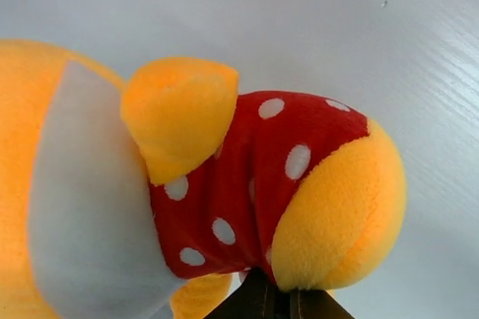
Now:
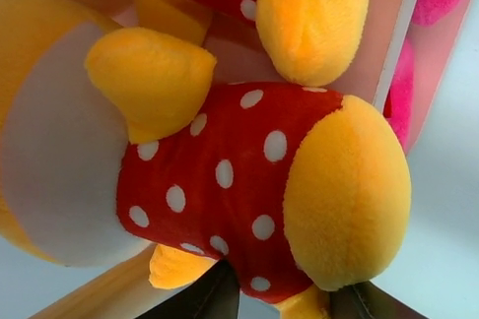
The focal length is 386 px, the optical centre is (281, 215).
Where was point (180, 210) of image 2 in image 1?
moved
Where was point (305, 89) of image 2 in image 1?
moved
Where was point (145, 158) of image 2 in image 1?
moved
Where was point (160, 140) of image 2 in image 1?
moved
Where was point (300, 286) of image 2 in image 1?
moved
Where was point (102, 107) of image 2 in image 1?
moved
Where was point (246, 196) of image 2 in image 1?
moved
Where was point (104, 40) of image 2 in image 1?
moved
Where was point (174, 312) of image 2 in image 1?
on the gripper
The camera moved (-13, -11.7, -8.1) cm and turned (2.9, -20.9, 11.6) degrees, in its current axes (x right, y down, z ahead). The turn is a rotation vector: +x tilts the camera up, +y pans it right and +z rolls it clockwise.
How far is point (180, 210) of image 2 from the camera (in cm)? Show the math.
Match in image 1: it moved, so can't triangulate
Estimated depth: about 12.5 cm
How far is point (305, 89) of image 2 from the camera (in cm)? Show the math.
Match in image 1: it moved, so can't triangulate
Estimated depth: about 11.3 cm
